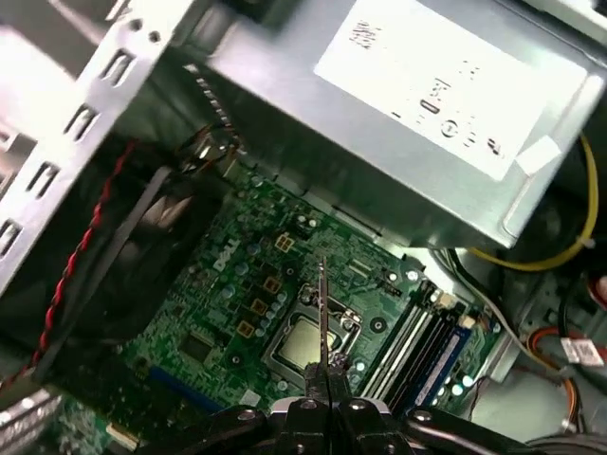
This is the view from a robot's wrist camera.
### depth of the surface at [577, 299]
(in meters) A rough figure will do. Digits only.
0.28

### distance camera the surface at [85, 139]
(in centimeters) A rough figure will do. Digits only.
12

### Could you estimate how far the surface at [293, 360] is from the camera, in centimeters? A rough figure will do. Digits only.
27

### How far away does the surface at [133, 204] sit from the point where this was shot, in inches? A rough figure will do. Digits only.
5

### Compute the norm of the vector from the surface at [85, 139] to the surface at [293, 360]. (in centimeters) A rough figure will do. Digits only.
20

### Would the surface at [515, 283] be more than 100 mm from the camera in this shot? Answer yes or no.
yes

